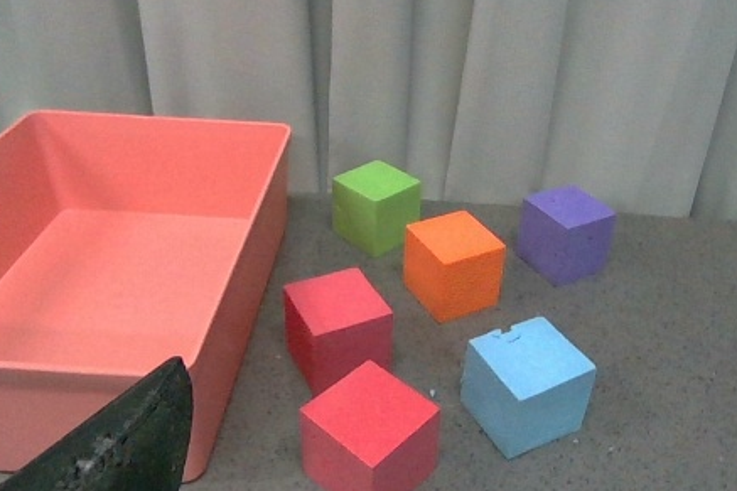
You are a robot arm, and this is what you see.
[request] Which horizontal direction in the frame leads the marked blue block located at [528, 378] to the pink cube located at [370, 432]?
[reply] left
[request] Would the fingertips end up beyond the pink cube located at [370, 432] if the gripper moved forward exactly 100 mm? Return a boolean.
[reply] false
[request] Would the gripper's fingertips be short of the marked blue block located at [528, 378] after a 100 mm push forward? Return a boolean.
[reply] true
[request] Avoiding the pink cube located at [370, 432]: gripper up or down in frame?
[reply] up
